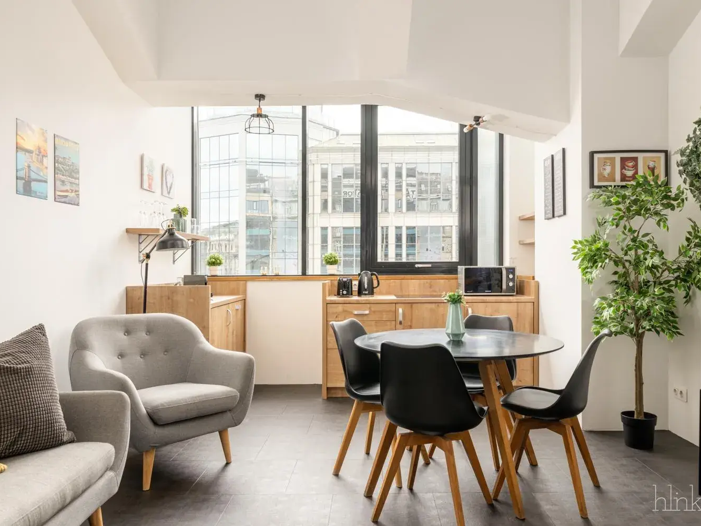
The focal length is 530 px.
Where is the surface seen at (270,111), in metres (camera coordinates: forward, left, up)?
(5.52, 0.84, 1.58)

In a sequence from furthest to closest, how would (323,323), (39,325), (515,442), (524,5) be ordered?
(323,323) → (524,5) → (515,442) → (39,325)

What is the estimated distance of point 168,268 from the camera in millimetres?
4726

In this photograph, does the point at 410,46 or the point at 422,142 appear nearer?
the point at 410,46

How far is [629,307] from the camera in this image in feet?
10.8

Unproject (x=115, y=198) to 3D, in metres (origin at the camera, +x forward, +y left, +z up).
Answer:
(3.68, 1.65, 0.46)

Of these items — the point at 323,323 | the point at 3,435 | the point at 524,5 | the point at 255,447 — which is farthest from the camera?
the point at 323,323

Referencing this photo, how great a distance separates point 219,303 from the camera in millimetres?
4170

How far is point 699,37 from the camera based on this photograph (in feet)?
10.9

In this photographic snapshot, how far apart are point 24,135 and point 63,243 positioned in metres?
0.65

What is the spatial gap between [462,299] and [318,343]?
2.61 meters

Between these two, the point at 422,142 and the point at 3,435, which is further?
the point at 422,142

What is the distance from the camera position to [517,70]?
395 cm

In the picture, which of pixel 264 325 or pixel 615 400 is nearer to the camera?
pixel 615 400

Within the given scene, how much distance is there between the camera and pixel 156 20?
3.75 m

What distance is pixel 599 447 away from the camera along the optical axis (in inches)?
133

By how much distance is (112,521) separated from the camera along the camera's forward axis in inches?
92.6

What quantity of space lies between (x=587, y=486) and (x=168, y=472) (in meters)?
2.25

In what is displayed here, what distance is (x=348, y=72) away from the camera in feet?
12.6

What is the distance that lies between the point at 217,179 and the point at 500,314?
123 inches

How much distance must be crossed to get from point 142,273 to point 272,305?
146 centimetres

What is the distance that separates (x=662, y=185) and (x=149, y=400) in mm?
3243

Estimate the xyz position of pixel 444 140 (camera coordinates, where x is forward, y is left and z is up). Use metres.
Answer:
(5.51, -0.97, 1.27)
